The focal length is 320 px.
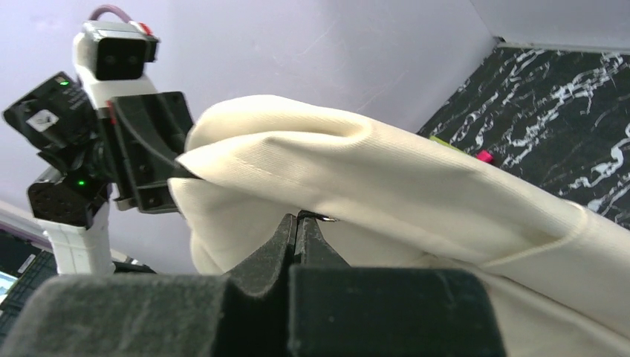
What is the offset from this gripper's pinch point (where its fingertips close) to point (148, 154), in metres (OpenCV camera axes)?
(-0.134, -0.041, 0.123)

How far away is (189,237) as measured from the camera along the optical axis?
826 mm

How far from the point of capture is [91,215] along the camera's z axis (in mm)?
374

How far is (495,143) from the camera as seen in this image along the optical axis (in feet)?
2.015

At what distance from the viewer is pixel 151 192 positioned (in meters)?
0.276

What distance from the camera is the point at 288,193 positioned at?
0.151 metres

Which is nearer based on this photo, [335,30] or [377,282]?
[377,282]

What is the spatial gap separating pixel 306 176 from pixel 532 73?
2.304ft

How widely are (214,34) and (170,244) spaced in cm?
51.6

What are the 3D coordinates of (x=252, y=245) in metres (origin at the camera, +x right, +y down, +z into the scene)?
(-0.039, 0.039, 0.198)

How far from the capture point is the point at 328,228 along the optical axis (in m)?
0.168

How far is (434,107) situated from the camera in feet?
2.667

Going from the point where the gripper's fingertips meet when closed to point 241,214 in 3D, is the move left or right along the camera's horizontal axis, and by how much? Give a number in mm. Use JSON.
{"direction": "left", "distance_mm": 35}

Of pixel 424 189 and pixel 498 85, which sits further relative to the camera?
pixel 498 85

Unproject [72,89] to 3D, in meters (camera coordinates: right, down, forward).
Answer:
(-0.228, -0.086, 0.298)

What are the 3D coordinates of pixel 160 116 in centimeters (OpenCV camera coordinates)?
(-13.9, -5.8, 28.6)

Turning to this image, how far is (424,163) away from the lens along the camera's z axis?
136 millimetres

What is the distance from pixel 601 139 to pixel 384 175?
1.722 ft

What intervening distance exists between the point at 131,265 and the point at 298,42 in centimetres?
65.7

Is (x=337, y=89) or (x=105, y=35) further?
(x=337, y=89)

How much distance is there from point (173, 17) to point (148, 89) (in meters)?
0.411

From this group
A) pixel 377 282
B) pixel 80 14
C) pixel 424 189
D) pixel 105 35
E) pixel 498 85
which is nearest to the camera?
pixel 377 282

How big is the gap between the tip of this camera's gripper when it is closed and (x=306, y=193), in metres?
0.013

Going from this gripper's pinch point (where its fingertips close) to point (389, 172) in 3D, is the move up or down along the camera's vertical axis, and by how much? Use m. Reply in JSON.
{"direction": "up", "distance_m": 0.021}

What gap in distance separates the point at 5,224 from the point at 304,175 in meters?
0.879

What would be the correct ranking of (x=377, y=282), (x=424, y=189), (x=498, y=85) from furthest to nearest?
1. (x=498, y=85)
2. (x=424, y=189)
3. (x=377, y=282)

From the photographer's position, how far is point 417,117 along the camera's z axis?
2.719 feet
